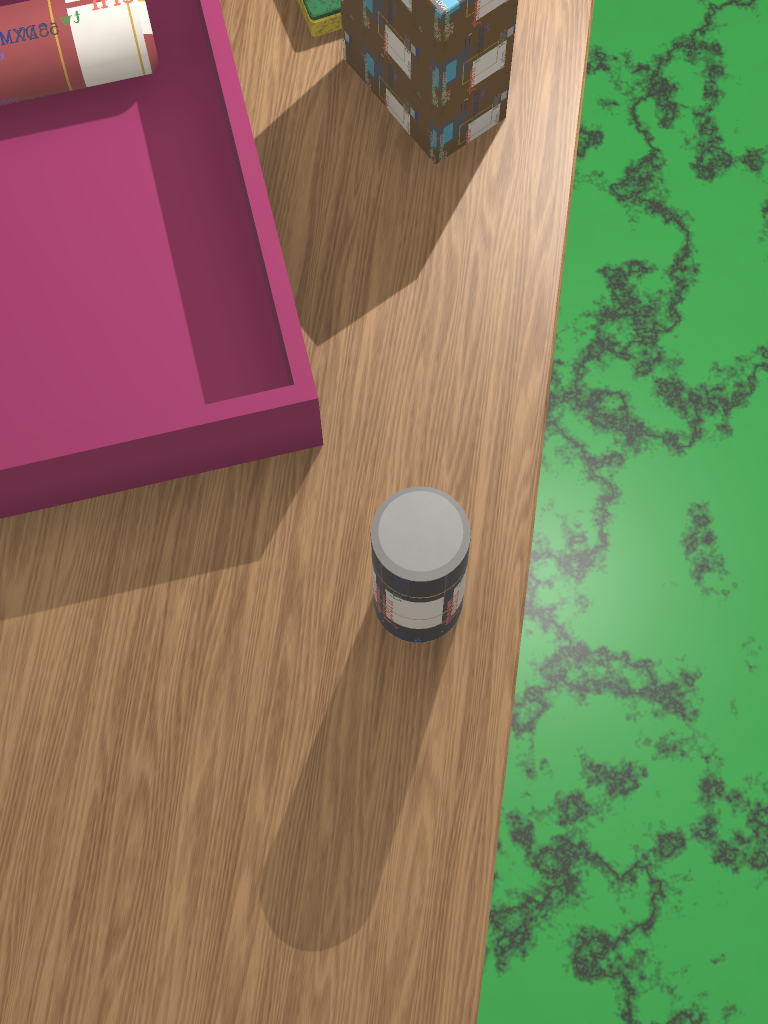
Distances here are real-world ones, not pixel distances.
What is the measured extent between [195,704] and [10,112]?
420 mm

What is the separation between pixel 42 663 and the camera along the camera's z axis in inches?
41.83

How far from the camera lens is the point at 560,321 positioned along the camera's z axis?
6.462 feet

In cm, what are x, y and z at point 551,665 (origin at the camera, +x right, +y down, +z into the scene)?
(17.2, 15.8, 184.3)

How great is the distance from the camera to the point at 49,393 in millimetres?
1116

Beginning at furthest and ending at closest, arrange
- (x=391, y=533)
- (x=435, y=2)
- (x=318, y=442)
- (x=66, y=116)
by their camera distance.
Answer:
(x=66, y=116) → (x=318, y=442) → (x=435, y=2) → (x=391, y=533)

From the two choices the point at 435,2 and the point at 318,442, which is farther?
the point at 318,442

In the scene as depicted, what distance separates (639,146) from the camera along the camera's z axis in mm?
2040

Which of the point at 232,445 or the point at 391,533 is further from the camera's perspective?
the point at 232,445

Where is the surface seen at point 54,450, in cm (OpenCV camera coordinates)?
(-18.9, -3.5, 102.6)

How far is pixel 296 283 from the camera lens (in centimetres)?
114.3

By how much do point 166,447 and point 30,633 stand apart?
0.458 feet

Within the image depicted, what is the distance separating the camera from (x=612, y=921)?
1.758 metres

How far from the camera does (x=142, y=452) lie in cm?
104.9

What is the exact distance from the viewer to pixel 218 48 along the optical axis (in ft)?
3.652

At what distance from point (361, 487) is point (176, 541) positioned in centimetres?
11.7

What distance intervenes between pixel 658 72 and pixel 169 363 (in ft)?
3.710

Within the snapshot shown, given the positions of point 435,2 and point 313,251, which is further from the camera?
point 313,251

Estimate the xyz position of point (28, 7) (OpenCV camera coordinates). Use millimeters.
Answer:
(-226, -321, 1141)

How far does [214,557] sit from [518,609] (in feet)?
0.610

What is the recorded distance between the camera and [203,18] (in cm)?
114.1

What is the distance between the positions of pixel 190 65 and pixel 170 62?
0.014m

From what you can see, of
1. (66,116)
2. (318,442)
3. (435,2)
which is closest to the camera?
(435,2)
